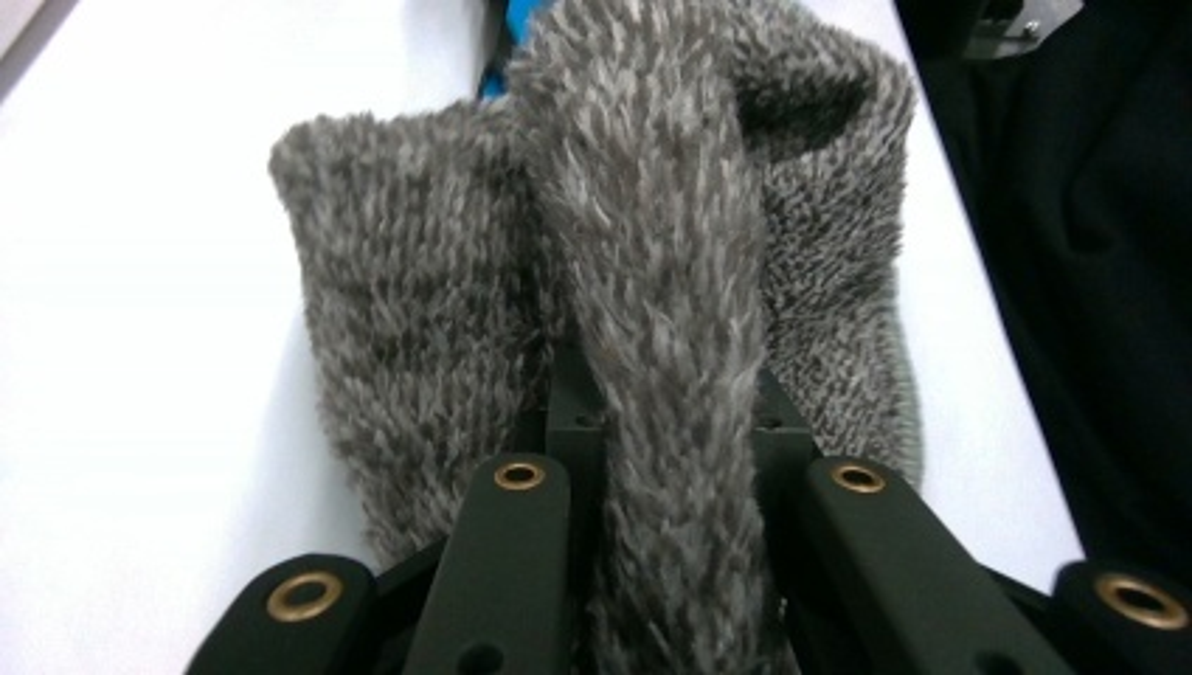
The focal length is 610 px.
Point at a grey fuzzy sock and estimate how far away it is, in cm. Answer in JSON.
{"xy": [403, 189], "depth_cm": 9.8}
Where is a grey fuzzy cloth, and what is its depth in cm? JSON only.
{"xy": [656, 201], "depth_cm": 7.6}
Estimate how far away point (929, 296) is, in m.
0.159
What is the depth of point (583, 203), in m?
0.078
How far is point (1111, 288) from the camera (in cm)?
21.4
